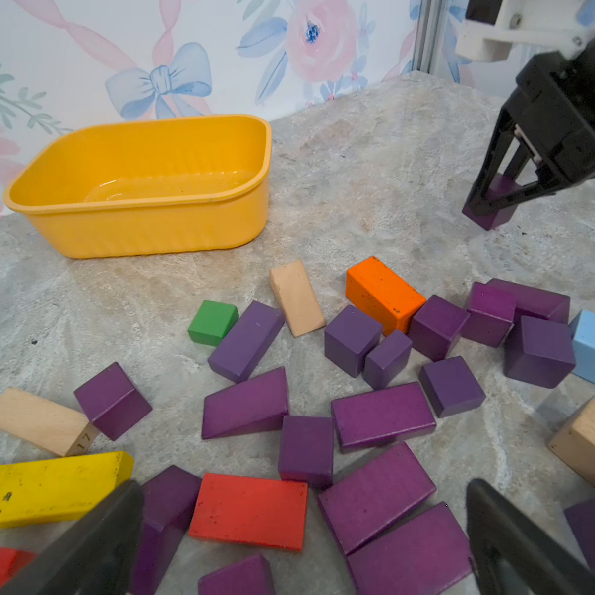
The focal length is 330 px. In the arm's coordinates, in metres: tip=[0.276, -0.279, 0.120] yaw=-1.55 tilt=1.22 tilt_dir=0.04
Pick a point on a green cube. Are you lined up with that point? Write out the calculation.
Green cube: pixel (213, 323)
Where the gripper would land if lowered straight down: (319, 557)
Offset right in the picture ≈ -0.077 m
Offset up in the picture ≈ 0.139 m
Picture right, in the arm's axes = (cos(yaw), sin(yaw)) = (cos(-1.55), sin(-1.55)) = (0.021, -1.000)
Picture up, in the arm's axes = (-sin(yaw), cos(yaw)) = (1.000, 0.021)
Move = offset right × picture right + offset up × picture up = -0.077 × (0.021, -1.000) + 0.139 × (1.000, 0.021) = (0.137, 0.080) m
New position = tip + move = (0.276, -0.279) + (0.137, 0.080) = (0.413, -0.199) m
Length of the move = √(0.137² + 0.080²) = 0.159 m
Lined up (within 0.02 m)? 0.159 ≥ 0.02, so no
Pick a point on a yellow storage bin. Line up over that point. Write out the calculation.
Yellow storage bin: pixel (146, 222)
Where the gripper would land if lowered straight down: (319, 557)
Offset right in the picture ≈ -0.144 m
Offset up in the picture ≈ 0.224 m
Picture right, in the arm's axes = (cos(yaw), sin(yaw)) = (cos(-1.55), sin(-1.55)) = (0.021, -1.000)
Picture up, in the arm's axes = (-sin(yaw), cos(yaw)) = (1.000, 0.021)
Move = offset right × picture right + offset up × picture up = -0.144 × (0.021, -1.000) + 0.224 × (1.000, 0.021) = (0.221, 0.149) m
New position = tip + move = (0.276, -0.279) + (0.221, 0.149) = (0.497, -0.130) m
Length of the move = √(0.221² + 0.149²) = 0.267 m
Lined up before the move (within 0.02 m)? 0.267 ≥ 0.02, so no
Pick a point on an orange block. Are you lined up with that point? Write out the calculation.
Orange block: pixel (385, 300)
Where the gripper would land if lowered straight down: (319, 557)
Offset right in the picture ≈ 0.054 m
Offset up in the picture ≈ 0.139 m
Picture right, in the arm's axes = (cos(yaw), sin(yaw)) = (cos(-1.55), sin(-1.55)) = (0.021, -1.000)
Picture up, in the arm's axes = (-sin(yaw), cos(yaw)) = (1.000, 0.021)
Move = offset right × picture right + offset up × picture up = 0.054 × (0.021, -1.000) + 0.139 × (1.000, 0.021) = (0.140, -0.051) m
New position = tip + move = (0.276, -0.279) + (0.140, -0.051) = (0.416, -0.330) m
Length of the move = √(0.140² + (-0.051)²) = 0.149 m
Lined up (within 0.02 m)? 0.149 ≥ 0.02, so no
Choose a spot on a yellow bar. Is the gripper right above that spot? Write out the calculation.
Yellow bar: pixel (38, 490)
Where the gripper would land if lowered straight down: (319, 557)
Offset right in the picture ≈ -0.158 m
Offset up in the picture ≈ 0.029 m
Picture right, in the arm's axes = (cos(yaw), sin(yaw)) = (cos(-1.55), sin(-1.55)) = (0.021, -1.000)
Picture up, in the arm's axes = (-sin(yaw), cos(yaw)) = (1.000, 0.021)
Move = offset right × picture right + offset up × picture up = -0.158 × (0.021, -1.000) + 0.029 × (1.000, 0.021) = (0.026, 0.159) m
New position = tip + move = (0.276, -0.279) + (0.026, 0.159) = (0.302, -0.120) m
Length of the move = √(0.026² + 0.159²) = 0.161 m
Lined up (within 0.02 m)? 0.161 ≥ 0.02, so no
